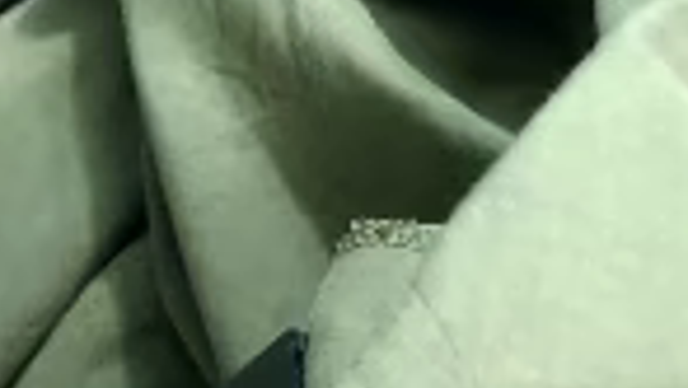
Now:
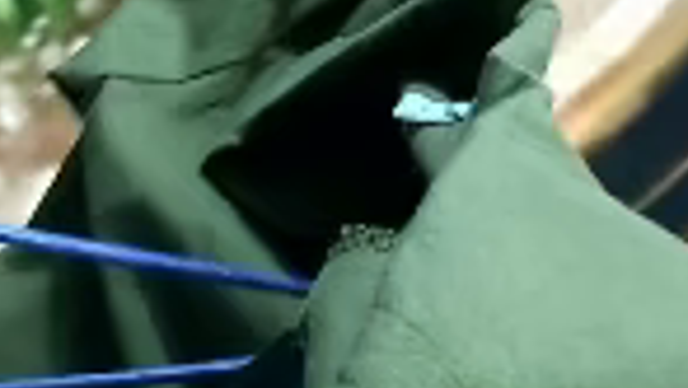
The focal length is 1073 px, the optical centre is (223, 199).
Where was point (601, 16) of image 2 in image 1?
out of view
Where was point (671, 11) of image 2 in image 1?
out of view
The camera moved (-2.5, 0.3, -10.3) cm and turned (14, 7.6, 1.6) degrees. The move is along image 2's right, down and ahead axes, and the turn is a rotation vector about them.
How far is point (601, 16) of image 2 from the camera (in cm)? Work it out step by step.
In image 1: out of view, so can't triangulate
Estimated depth ≈ 46.3 cm
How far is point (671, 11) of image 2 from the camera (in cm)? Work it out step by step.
In image 1: out of view, so can't triangulate
Estimated depth ≈ 45.4 cm
